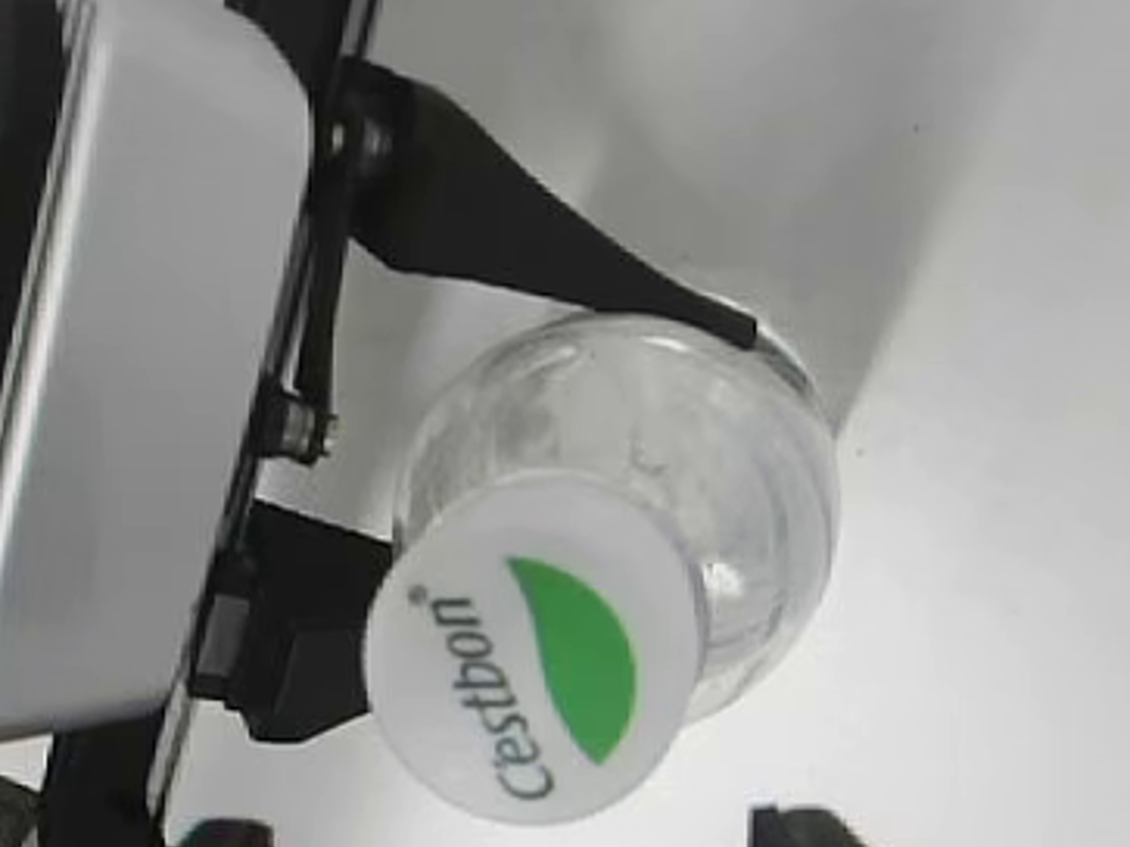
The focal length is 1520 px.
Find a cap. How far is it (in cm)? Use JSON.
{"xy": [536, 633], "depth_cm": 14.1}
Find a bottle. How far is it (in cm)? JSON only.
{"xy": [621, 490], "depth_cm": 14.3}
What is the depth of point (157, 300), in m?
0.134
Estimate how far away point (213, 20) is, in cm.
13.4
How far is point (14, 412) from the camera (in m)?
0.131
